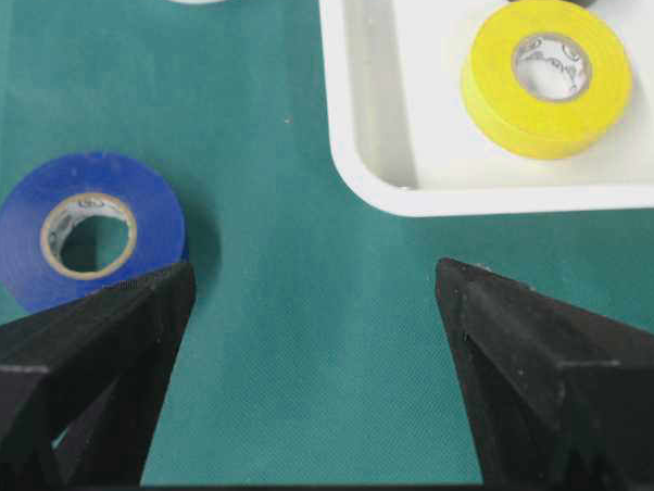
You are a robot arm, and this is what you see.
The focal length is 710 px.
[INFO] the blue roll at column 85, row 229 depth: 30 centimeters.
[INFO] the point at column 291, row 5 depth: 35 centimeters.
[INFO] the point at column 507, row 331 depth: 11 centimeters.
